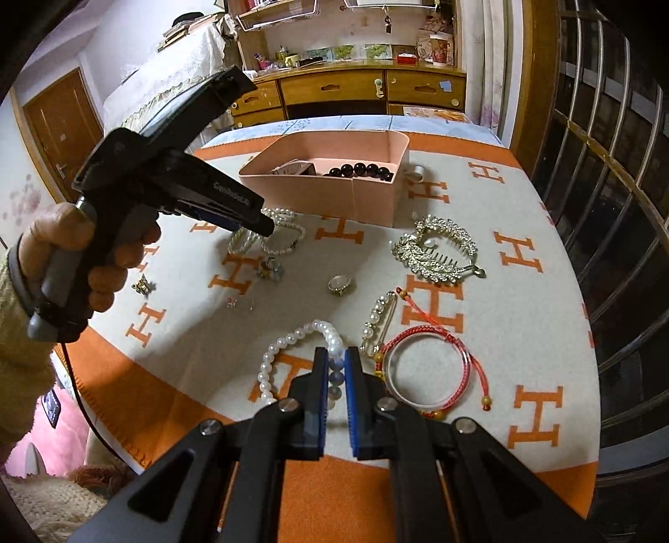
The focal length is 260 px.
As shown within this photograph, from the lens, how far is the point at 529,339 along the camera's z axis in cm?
14.7

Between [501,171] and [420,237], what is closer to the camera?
[420,237]

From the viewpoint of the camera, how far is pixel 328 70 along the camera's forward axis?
80.7cm

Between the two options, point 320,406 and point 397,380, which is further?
point 397,380

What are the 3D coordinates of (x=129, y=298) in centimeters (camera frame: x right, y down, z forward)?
(-24.3, 1.2, 23.1)

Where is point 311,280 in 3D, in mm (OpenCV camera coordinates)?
(-19, -6, 207)

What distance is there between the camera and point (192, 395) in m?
0.159

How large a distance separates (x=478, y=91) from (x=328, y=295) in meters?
1.098

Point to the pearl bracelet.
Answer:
(292, 338)

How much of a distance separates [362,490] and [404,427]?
0.089m

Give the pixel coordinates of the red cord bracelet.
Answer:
(426,368)

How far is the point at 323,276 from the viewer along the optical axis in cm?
20.7

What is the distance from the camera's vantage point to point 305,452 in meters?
0.064

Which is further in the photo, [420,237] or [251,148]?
[251,148]

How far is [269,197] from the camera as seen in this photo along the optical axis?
25.8 centimetres

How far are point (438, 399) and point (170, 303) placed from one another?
246mm

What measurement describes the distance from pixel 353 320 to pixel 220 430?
0.420 feet

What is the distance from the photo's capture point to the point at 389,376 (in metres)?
0.150

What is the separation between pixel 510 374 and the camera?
0.447 ft
